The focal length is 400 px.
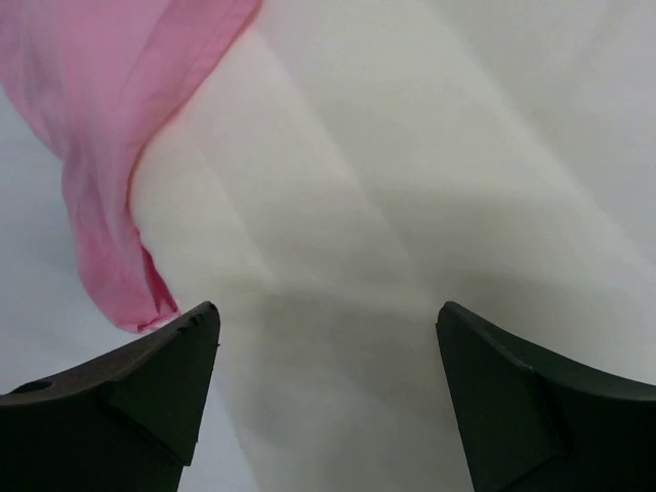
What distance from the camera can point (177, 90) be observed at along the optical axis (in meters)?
0.21

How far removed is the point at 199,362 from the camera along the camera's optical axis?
12.5 centimetres

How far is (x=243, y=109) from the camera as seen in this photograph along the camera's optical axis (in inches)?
8.01

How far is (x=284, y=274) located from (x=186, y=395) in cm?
9.0

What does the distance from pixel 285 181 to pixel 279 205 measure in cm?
1.2

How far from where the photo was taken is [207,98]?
21.3cm

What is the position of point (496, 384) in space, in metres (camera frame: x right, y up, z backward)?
(0.039, -0.033, -0.096)

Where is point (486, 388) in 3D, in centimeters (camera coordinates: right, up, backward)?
(3.9, -3.6, -10.3)

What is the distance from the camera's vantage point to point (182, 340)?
11.2 cm

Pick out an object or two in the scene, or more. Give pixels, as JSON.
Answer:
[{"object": "pillow", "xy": [410, 185]}]

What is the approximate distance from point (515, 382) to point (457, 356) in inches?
1.51

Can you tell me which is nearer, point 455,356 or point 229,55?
point 455,356

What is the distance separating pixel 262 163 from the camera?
20.0 centimetres

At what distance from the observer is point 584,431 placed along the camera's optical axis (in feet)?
0.21

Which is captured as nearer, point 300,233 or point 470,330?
point 470,330

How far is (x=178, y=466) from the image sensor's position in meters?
0.11

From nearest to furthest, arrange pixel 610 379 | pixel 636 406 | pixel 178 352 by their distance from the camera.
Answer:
pixel 636 406, pixel 610 379, pixel 178 352

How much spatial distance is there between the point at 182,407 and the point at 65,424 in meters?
0.05
